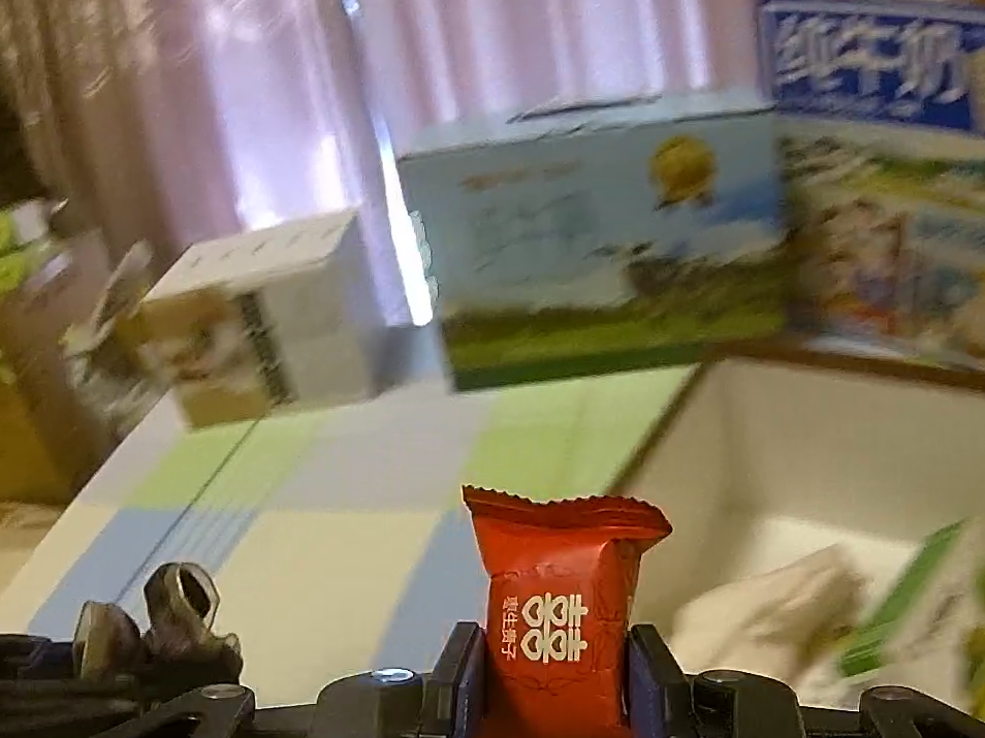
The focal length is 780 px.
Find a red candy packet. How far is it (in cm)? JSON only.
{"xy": [559, 562], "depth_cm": 14.0}
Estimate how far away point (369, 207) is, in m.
1.517
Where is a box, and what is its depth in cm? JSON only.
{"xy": [610, 235], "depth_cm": 55.1}
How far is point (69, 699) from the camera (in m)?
0.144
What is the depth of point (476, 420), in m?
0.596
